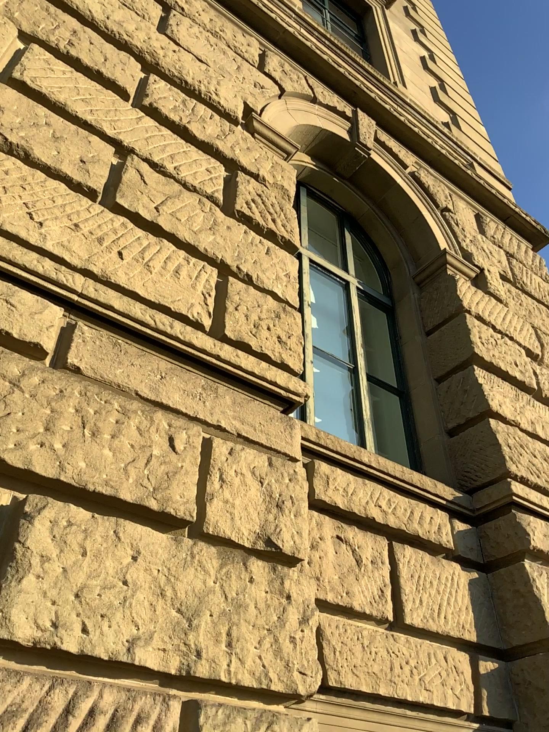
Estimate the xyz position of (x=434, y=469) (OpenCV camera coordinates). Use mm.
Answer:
(1176, 803, 4434)

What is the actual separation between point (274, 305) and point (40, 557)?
75.2 inches

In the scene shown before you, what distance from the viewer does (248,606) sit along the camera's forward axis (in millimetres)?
2207

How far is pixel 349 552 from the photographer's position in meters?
3.15

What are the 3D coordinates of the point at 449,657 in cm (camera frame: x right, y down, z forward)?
(91, 155, 315)

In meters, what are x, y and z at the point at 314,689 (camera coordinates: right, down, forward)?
(0.15, 1.22, 2.25)

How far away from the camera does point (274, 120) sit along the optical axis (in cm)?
483

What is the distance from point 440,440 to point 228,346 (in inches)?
85.7

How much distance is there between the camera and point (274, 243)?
3713 mm

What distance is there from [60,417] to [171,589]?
2.32 feet

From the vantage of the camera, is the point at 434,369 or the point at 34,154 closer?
the point at 34,154

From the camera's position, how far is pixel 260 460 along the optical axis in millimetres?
2684

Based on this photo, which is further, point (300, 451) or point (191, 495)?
point (300, 451)

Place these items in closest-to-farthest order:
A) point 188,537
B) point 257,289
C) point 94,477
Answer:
point 94,477
point 188,537
point 257,289

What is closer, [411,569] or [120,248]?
[120,248]

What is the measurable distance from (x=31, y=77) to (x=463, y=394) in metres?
3.44

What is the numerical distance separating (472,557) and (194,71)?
12.3 feet

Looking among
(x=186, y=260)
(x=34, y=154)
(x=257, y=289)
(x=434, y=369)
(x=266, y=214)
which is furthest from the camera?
(x=434, y=369)

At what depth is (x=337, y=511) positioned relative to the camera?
3.22 m

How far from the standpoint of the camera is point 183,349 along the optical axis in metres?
2.79

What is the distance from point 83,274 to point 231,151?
1.80m

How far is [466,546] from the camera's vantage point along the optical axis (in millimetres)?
3725

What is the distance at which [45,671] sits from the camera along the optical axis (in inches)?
66.3
